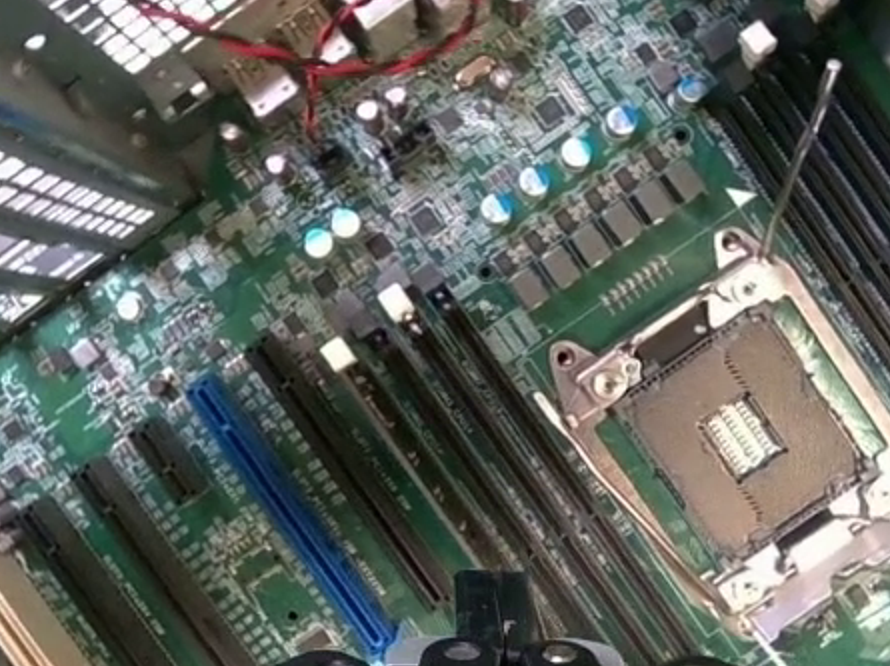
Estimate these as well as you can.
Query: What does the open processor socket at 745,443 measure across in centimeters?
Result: 7.6 cm
